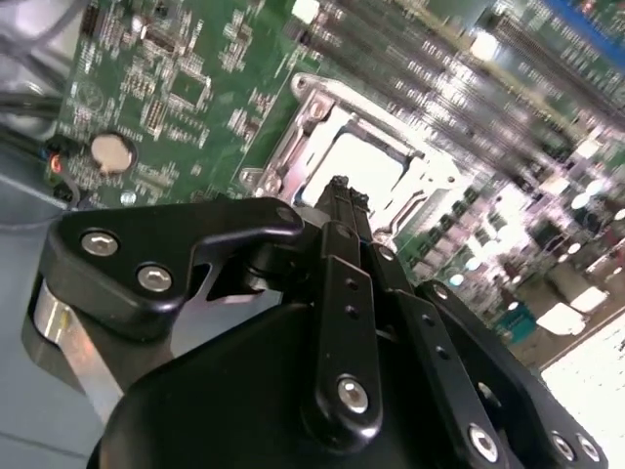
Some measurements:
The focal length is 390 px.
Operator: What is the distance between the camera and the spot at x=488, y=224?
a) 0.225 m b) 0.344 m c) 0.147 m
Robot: a
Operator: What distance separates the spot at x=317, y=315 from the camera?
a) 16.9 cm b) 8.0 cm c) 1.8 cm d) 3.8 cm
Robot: b
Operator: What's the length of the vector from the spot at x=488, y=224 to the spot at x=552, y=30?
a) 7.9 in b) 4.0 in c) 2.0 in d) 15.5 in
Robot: b
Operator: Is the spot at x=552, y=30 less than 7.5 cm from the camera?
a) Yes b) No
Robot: b
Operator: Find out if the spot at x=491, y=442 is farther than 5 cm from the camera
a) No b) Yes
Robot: b
